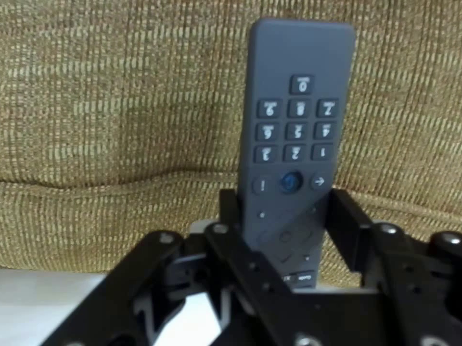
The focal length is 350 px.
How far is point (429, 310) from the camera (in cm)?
7.9
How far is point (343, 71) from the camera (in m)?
0.143
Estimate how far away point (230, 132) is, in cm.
21.1
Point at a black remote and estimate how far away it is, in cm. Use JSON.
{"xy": [300, 49], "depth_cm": 13.7}
